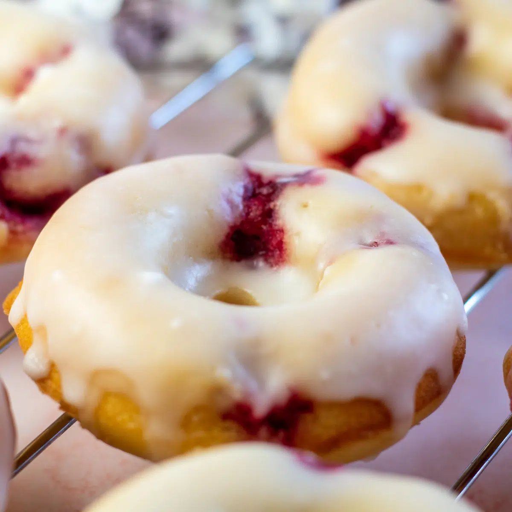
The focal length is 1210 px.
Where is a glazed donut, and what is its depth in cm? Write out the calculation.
Location: (202, 330)
Edges: (12, 295), (463, 327)
Apparent span = sqrt((463 - 12)**2 + (327 - 295)**2) = 452 px
Real span ~ 7.8 cm
Distance from the camera = focal length * real span / apparent span = 1210 * 7.8 / 452 = 20.9 cm
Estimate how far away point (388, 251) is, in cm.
21.7
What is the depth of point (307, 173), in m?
0.24
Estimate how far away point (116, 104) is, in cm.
26.0
